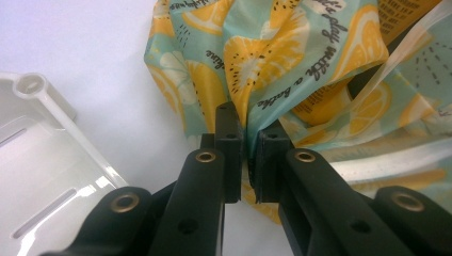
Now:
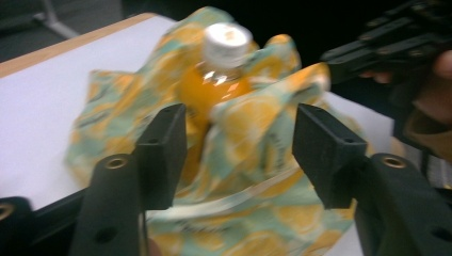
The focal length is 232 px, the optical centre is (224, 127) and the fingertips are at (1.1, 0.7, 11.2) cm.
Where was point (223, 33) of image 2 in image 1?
out of view
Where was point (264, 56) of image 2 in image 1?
out of view
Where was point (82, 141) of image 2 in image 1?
[172, 32]
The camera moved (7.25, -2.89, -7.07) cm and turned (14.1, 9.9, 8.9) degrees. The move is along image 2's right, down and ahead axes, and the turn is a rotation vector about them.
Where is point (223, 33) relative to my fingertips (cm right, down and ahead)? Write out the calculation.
Same point in image 1: out of view, so can't triangulate
Depth by eye ≈ 15.1 cm
Right of the camera = (x - centre x) * depth / focal length = (223 - 224) * 15.1 / 232 = -0.1 cm
Down from the camera = (y - centre y) * depth / focal length = (33 - 127) * 15.1 / 232 = -6.1 cm
From the fingertips = (right, down, depth) - fingertips = (-0.1, -6.1, 15.1) - (1.1, 0.7, 11.2) = (-1.2, -6.8, 3.9) cm
Between the fingers? no
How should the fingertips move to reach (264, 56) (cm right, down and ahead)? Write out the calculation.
Same point in image 1: out of view, so can't triangulate
Depth by eye ≈ 23.9 cm
Right of the camera = (x - centre x) * depth / focal length = (264 - 224) * 23.9 / 232 = 4.1 cm
Down from the camera = (y - centre y) * depth / focal length = (56 - 127) * 23.9 / 232 = -7.3 cm
From the fingertips = (right, down, depth) - fingertips = (4.1, -7.3, 23.9) - (1.1, 0.7, 11.2) = (3.0, -8.0, 12.7) cm
Between the fingers? no
